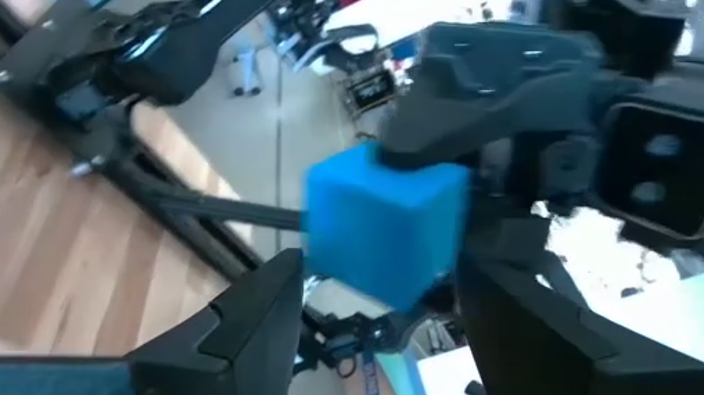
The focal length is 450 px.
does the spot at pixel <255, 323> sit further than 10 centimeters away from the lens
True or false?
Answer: false
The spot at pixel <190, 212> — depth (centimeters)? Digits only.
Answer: 52.7
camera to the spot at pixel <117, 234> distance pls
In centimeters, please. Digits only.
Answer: 46.2
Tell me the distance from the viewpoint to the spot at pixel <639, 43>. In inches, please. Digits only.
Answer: 7.3
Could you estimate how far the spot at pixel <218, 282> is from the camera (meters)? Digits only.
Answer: 0.606
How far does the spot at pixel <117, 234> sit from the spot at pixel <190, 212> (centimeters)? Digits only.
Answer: 8.7
